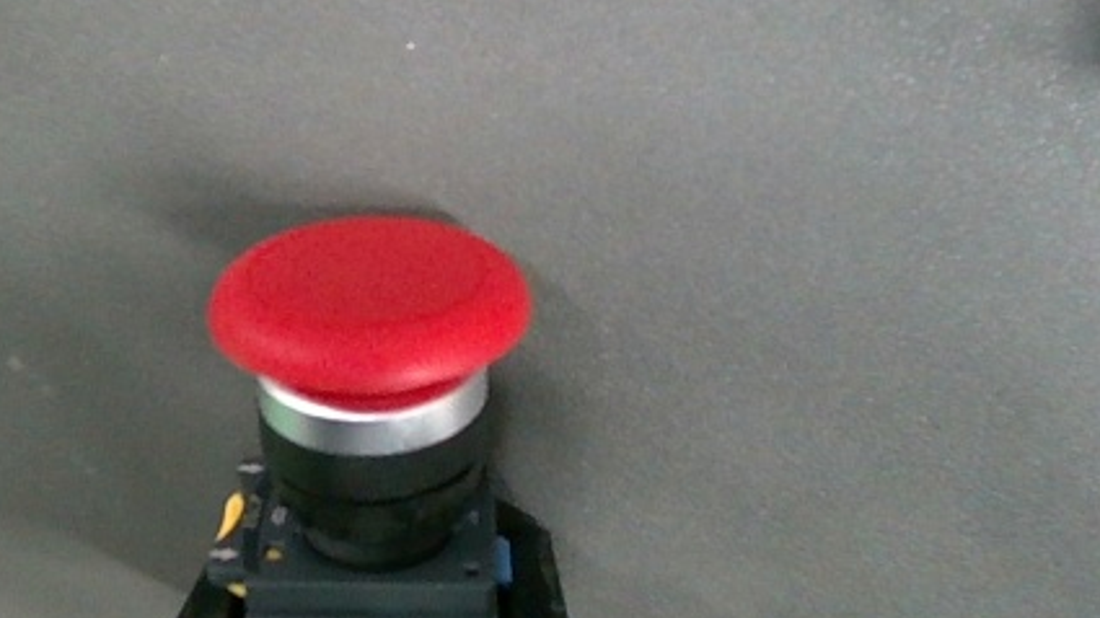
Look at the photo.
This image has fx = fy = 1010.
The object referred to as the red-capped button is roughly 0.040 m long.
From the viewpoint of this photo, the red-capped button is 0.121 m away.
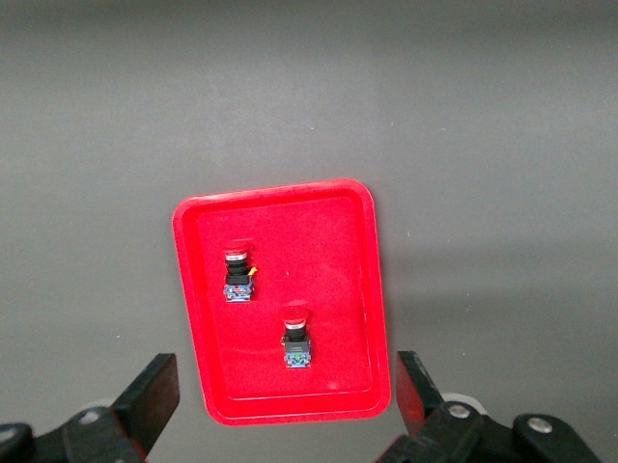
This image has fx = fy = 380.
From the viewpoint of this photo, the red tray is 0.508 m away.
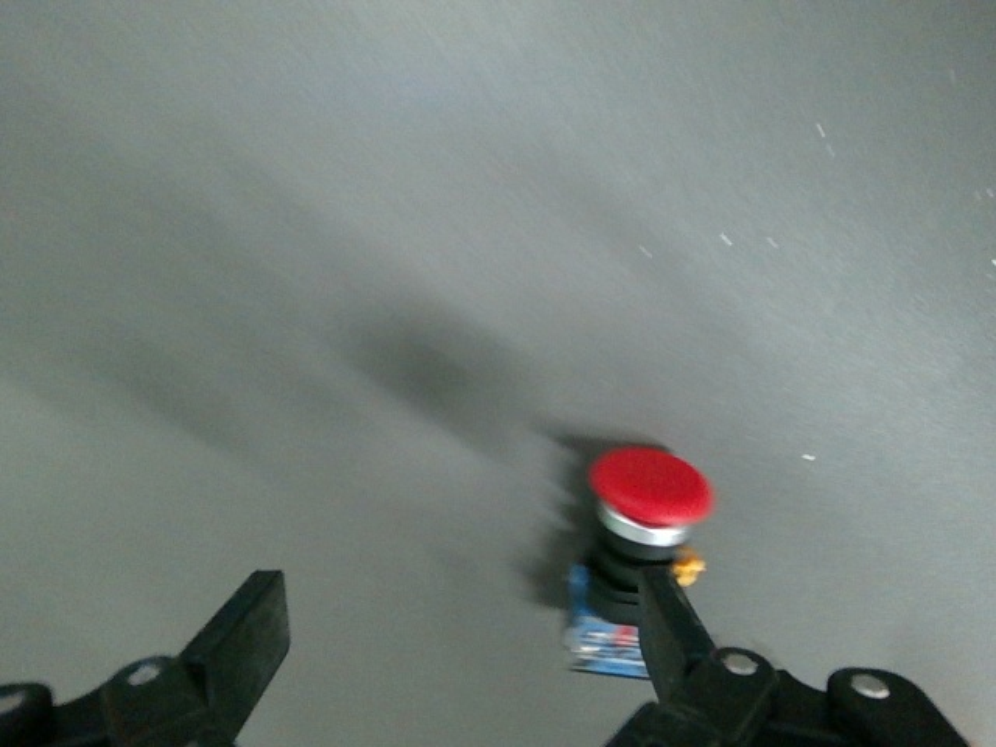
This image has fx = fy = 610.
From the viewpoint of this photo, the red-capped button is 0.190 m away.
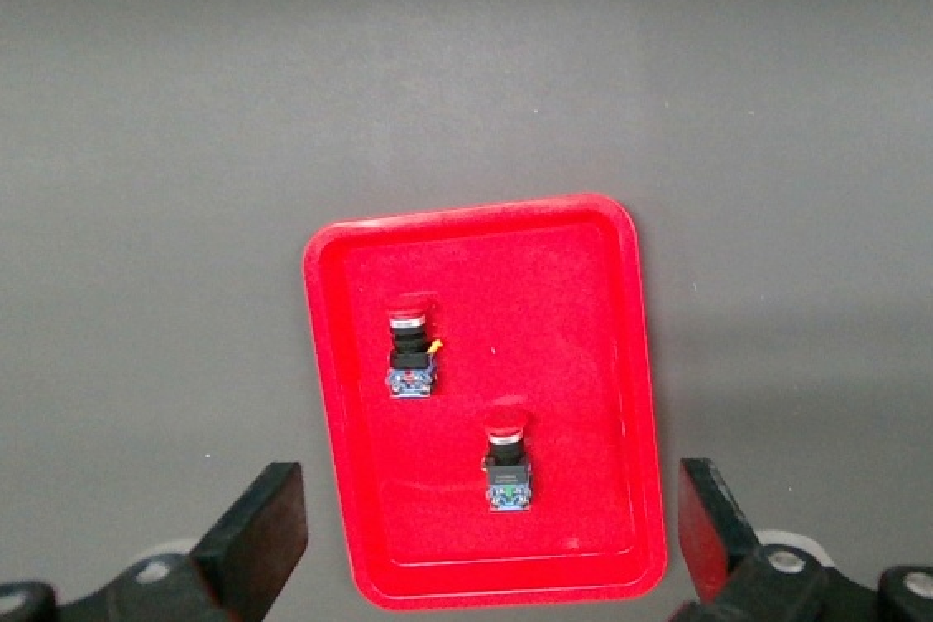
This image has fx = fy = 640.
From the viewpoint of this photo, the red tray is 0.524 m away.
